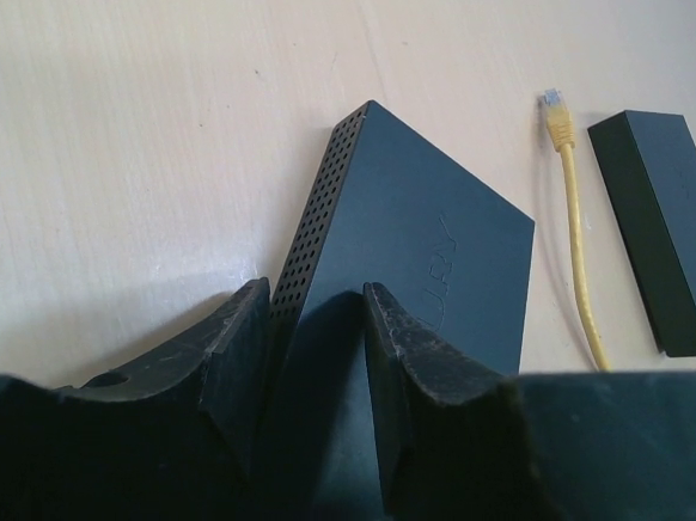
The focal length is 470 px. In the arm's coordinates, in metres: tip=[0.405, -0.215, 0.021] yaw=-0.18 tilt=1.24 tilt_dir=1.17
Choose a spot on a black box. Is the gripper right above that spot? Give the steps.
Black box: at (657, 181)
Spot straight below the gripper: (316, 291)
Offset right in the picture ≈ 0.244 m
Offset up in the picture ≈ 0.093 m
Picture right, in the arm's axes = (cos(yaw), sin(yaw)) = (cos(-0.18), sin(-0.18)) = (0.984, -0.179)
Picture up, in the arm's axes = (-sin(yaw), cos(yaw)) = (0.179, 0.984)
Move = offset right × picture right + offset up × picture up = 0.244 × (0.984, -0.179) + 0.093 × (0.179, 0.984) = (0.257, 0.048) m
New position = tip + move = (0.405, -0.215) + (0.257, 0.048) = (0.662, -0.167) m
Length of the move = √(0.257² + 0.048²) = 0.261 m
Lined up (within 0.02 m)? 0.261 ≥ 0.02, so no
